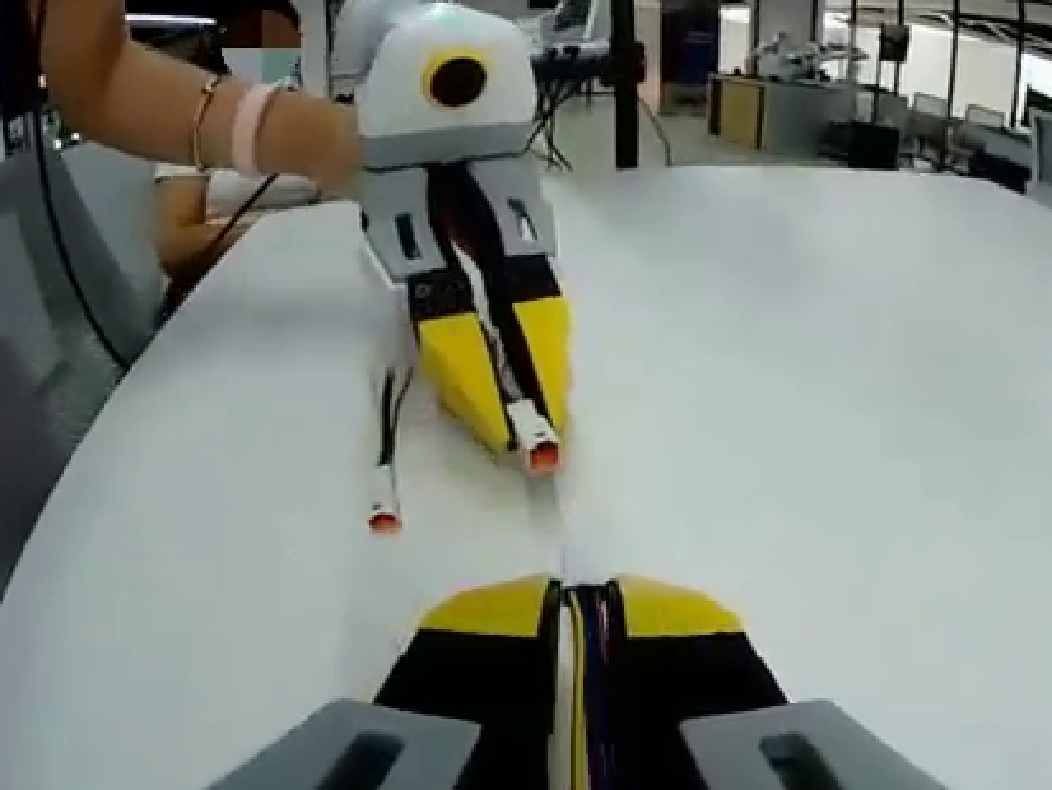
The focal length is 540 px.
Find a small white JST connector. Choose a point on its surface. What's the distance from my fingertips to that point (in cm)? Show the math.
Where the fingertips would meet: at (619, 565), depth ≈ 12.8 cm
Small white JST connector: at (538, 439), depth ≈ 16.7 cm
Forward = object depth - fingertip depth = 16.7 - 12.8 = 3.9 cm
Right of the fingertips ≈ -2.2 cm
Down from the fingertips ≈ -2.6 cm
Distance = sqrt(forward^2 + right^2 + down^2) = sqrt(3.9^2 + (-2.2)^2 + (-2.6)^2) = 5.2 cm
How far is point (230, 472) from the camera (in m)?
0.189
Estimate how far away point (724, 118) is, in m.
4.860
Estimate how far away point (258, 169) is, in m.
0.271
